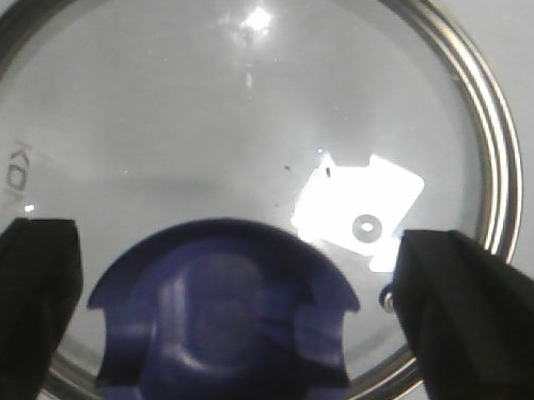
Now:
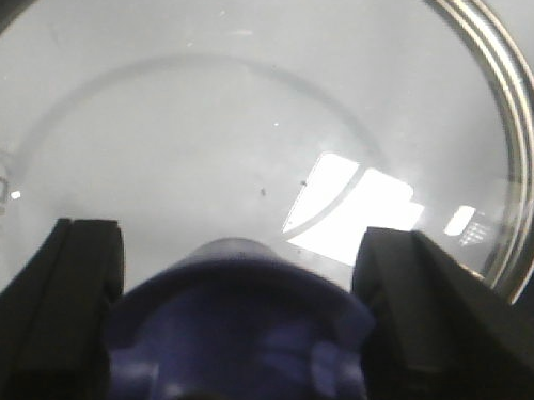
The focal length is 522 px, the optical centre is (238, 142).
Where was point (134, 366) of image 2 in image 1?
moved
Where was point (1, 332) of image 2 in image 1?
on the gripper
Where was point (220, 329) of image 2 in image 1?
moved
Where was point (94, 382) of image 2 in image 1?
on the gripper
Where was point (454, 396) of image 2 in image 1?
on the gripper
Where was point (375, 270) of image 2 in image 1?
on the gripper
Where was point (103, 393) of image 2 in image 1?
on the gripper
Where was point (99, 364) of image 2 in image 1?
on the gripper
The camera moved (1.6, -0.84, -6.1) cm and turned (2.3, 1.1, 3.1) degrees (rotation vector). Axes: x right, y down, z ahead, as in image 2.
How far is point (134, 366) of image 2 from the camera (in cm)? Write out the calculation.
Match in image 1: it moved, so can't triangulate
Depth by eye ≈ 9.3 cm
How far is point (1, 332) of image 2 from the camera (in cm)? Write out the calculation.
Match in image 1: it moves with the camera, so can't triangulate
Depth by eye ≈ 7.5 cm
